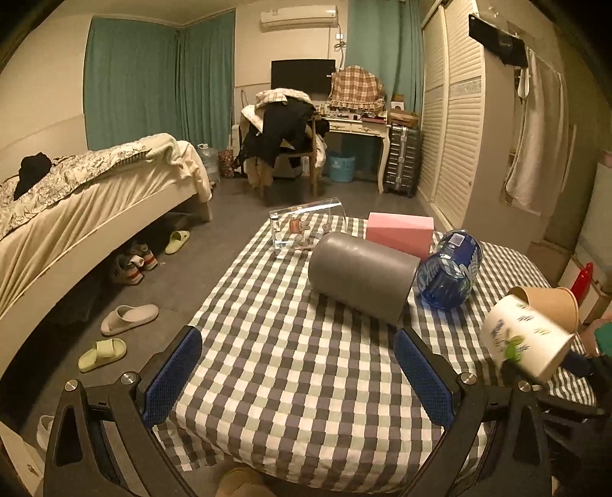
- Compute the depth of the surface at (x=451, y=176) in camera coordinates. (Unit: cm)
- about 136.1 cm
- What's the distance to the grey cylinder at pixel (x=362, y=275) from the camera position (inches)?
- about 8.1 in
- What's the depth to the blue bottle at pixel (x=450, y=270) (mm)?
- about 210 mm
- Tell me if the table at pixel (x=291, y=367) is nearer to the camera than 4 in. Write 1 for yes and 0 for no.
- 0
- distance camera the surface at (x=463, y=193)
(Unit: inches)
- about 45.7 in
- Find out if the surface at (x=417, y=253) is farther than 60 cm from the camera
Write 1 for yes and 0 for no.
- 0
